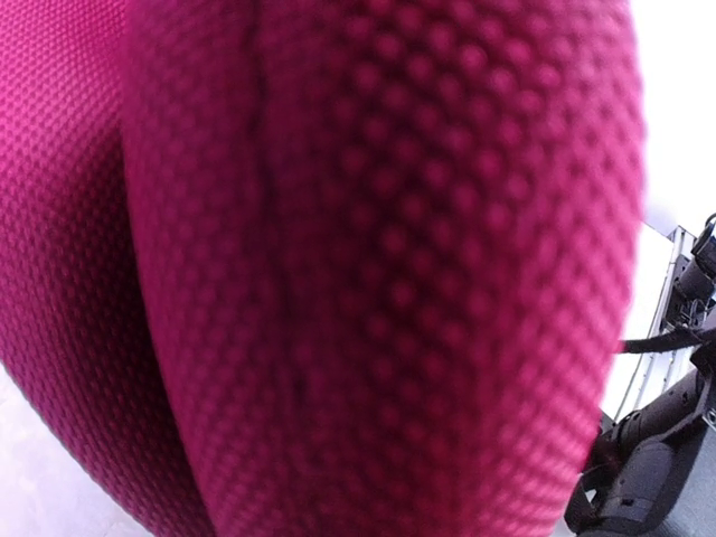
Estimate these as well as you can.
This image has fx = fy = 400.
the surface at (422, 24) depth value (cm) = 3.5
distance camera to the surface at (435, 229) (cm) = 3.9
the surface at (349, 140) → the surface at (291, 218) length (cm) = 1.0
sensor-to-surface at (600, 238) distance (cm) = 4.1
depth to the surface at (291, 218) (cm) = 4.2
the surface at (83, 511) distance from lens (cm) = 24.0
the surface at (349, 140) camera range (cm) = 3.9
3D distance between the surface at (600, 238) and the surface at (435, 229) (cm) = 2.1
